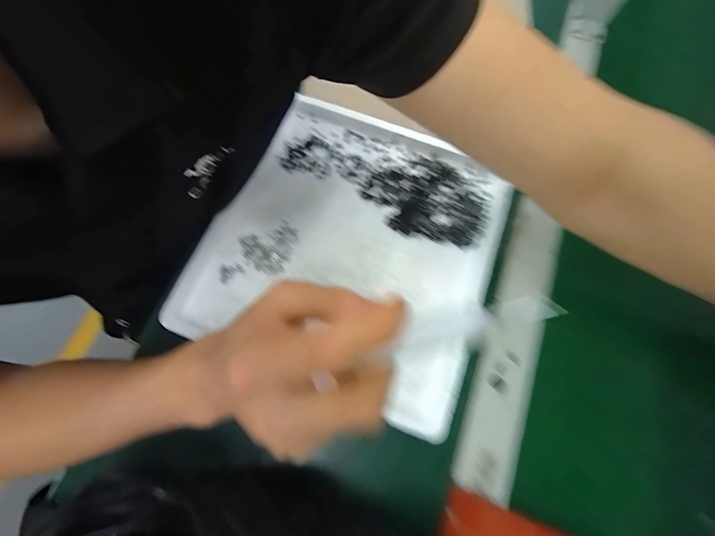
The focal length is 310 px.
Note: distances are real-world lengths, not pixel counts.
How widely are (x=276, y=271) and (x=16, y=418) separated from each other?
215 mm

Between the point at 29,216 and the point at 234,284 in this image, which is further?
the point at 234,284

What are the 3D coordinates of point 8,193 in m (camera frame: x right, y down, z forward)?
(-0.196, -0.042, 0.173)

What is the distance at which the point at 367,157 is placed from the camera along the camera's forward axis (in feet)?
1.067

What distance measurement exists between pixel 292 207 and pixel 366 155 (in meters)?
0.097

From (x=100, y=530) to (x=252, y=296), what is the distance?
17.2 centimetres

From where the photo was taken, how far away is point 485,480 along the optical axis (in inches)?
9.97

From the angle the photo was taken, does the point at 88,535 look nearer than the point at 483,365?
Yes

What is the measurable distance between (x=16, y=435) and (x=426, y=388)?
309 millimetres

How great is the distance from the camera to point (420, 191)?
31.5 centimetres

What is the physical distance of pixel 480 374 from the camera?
0.281m

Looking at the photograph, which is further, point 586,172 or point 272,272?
point 272,272

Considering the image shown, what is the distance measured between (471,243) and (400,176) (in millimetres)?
98

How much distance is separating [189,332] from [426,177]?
0.268m

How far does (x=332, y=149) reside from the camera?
12.88 inches

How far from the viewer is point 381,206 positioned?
0.307m

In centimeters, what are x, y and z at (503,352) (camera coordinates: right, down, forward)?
(13.5, 7.8, 28.5)

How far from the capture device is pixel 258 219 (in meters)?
0.300

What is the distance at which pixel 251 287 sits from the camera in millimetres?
282

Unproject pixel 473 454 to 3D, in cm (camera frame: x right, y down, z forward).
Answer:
(9.7, 15.7, 25.9)

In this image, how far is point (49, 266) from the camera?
244 mm
